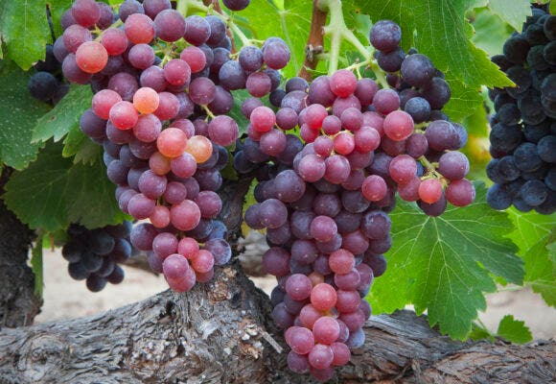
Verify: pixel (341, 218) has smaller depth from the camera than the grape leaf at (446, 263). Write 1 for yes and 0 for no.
1

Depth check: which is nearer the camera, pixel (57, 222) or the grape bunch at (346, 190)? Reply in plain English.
The grape bunch at (346, 190), I think.

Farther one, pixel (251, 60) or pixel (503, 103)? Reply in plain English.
Farther: pixel (503, 103)

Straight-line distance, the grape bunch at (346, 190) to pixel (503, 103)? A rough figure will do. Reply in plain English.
Approximately 17 centimetres.

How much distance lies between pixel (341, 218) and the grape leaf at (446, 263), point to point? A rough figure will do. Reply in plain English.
Best guess: 16 centimetres.

